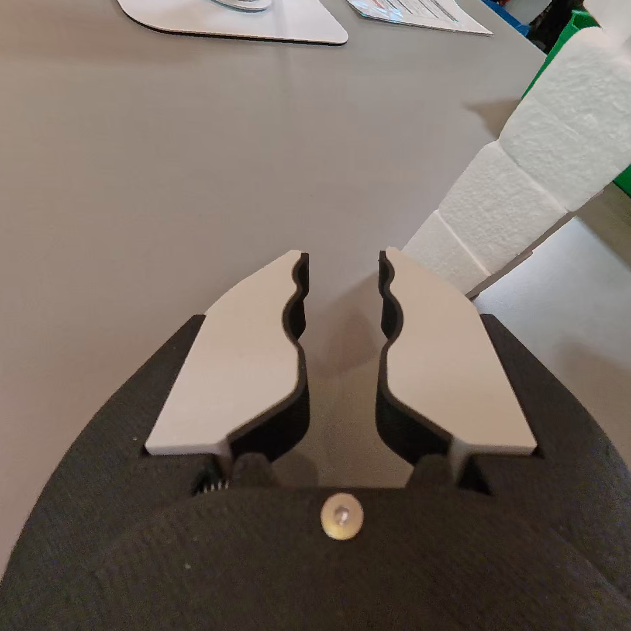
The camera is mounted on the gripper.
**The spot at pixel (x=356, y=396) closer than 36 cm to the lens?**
yes

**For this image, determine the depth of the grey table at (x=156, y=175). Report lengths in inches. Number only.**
8.4

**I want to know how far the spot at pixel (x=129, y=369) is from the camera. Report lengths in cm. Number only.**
16.3

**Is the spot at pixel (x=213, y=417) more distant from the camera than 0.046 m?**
yes

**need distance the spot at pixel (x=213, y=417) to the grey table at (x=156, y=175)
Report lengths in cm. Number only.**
19.0

